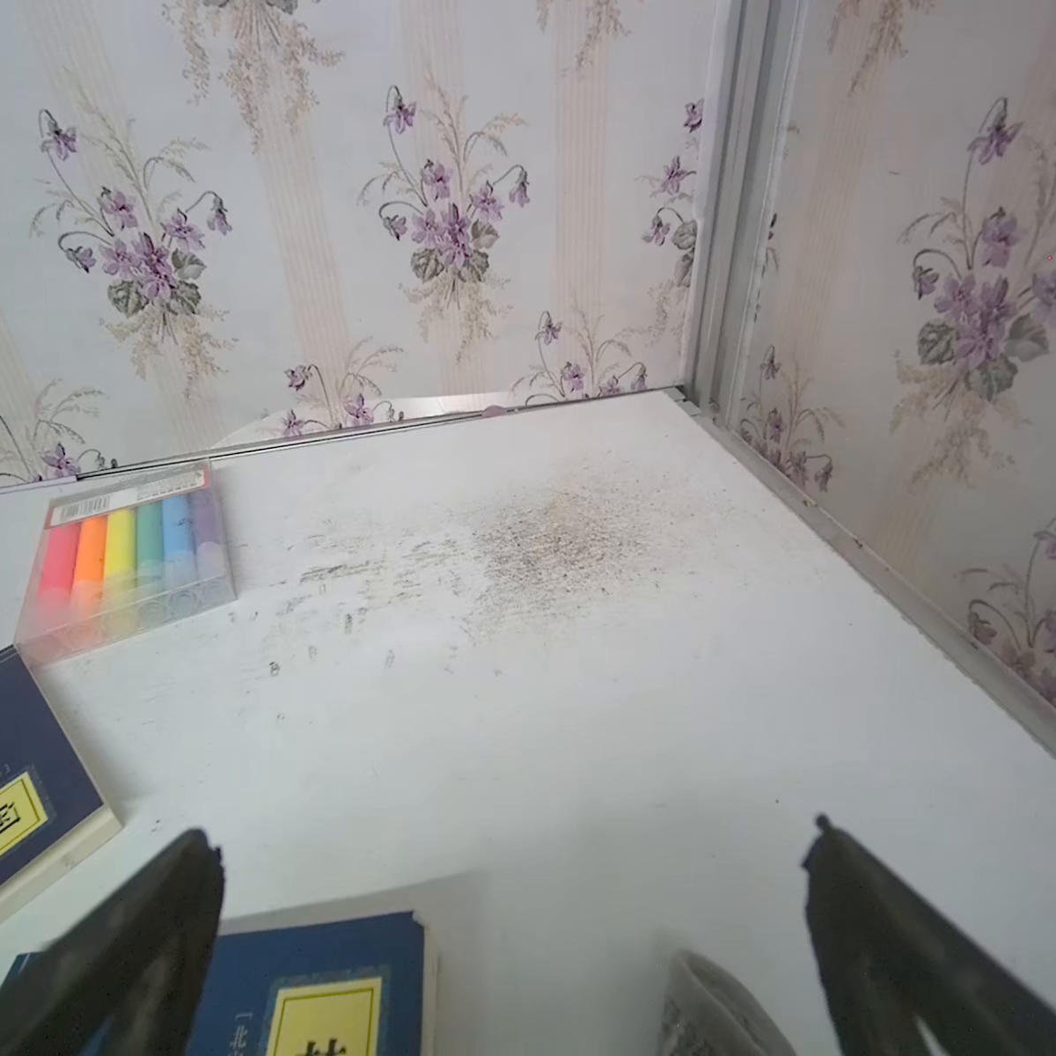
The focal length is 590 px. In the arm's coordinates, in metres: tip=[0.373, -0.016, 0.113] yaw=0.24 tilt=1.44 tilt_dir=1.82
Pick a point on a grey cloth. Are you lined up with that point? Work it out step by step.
Grey cloth: at (719, 1021)
Spot straight below the gripper: below the picture
Offset right in the picture ≈ 0.055 m
Offset up in the picture ≈ 0.012 m
Picture right, in the arm's axes = (cos(yaw), sin(yaw)) = (cos(0.24), sin(0.24)) = (0.971, 0.238)
Picture up, in the arm's axes = (-sin(yaw), cos(yaw)) = (-0.238, 0.971)
Move = offset right × picture right + offset up × picture up = 0.055 × (0.971, 0.238) + 0.012 × (-0.238, 0.971) = (0.051, 0.025) m
Goal = tip + move = (0.373, -0.016) + (0.051, 0.025) = (0.424, 0.009) m
Length of the move = √(0.051² + 0.025²) = 0.057 m
Lined up (within 0.02 m)? 0.057 ≥ 0.02, so no
